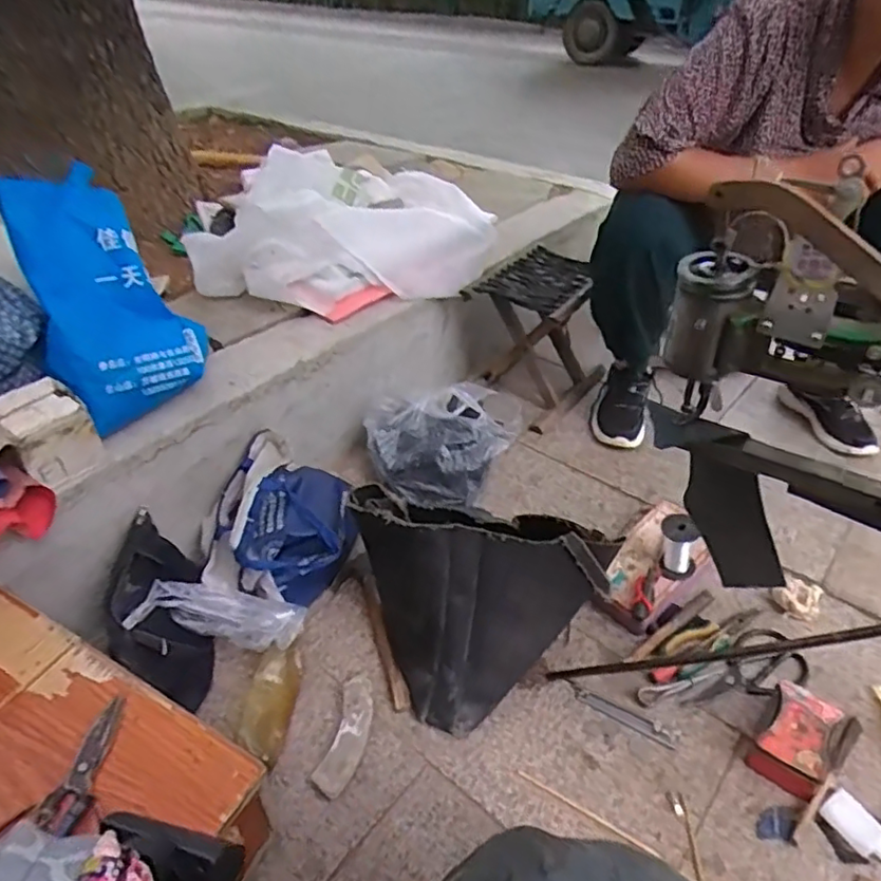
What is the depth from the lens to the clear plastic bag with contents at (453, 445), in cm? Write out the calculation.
Opposite edges: (364, 425), (521, 425)
Actual span across the line of sight ≈ 31.6 cm
Span in the image = 521 − 364 = 157 px
Focal length ≈ 640 px
Distance = focal length × actual span ÷ span in the image = 640 × 31.6 ÷ 157 = 128.8 cm
